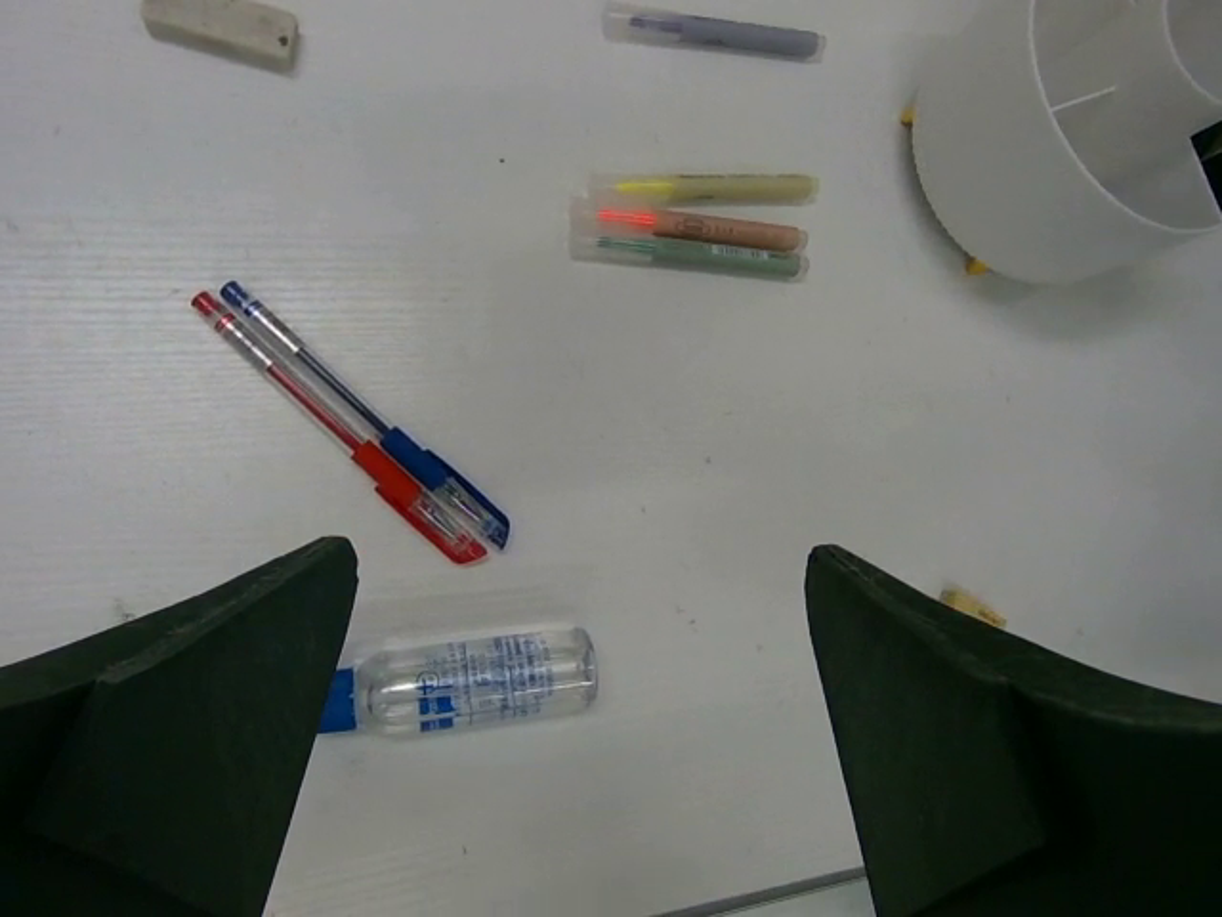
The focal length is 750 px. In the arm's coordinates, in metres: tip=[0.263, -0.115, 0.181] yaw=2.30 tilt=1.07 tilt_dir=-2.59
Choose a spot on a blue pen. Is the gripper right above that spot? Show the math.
Blue pen: at (422, 463)
Going straight down, the gripper lands at: (461, 571)
Gap right in the image ≈ -0.017 m
Gap up in the image ≈ 0.042 m
Image right, in the arm's axes = (cos(yaw), sin(yaw)) = (cos(2.30), sin(2.30)) = (-0.666, 0.746)
Image up, in the arm's axes = (-sin(yaw), cos(yaw)) = (-0.746, -0.666)
Move = gap right × image right + gap up × image up = -0.017 × (-0.666, 0.746) + 0.042 × (-0.746, -0.666) = (-0.020, -0.041) m
New position = tip + move = (0.263, -0.115) + (-0.020, -0.041) = (0.243, -0.156) m
Distance to move = √((-0.020)² + (-0.041)²) = 0.046 m
Lined up (within 0.02 m)? 0.046 ≥ 0.02, so no
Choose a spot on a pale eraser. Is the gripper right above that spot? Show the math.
Pale eraser: at (252, 33)
Going straight down, the gripper lands at: (461, 571)
Gap right in the image ≈ -0.093 m
Gap up in the image ≈ 0.211 m
Image right, in the arm's axes = (cos(yaw), sin(yaw)) = (cos(2.30), sin(2.30)) = (-0.666, 0.746)
Image up, in the arm's axes = (-sin(yaw), cos(yaw)) = (-0.746, -0.666)
Move = gap right × image right + gap up × image up = -0.093 × (-0.666, 0.746) + 0.211 × (-0.746, -0.666) = (-0.095, -0.210) m
New position = tip + move = (0.263, -0.115) + (-0.095, -0.210) = (0.168, -0.325) m
Distance to move = √((-0.095)² + (-0.210)²) = 0.230 m
Lined up (within 0.02 m)? 0.230 ≥ 0.02, so no
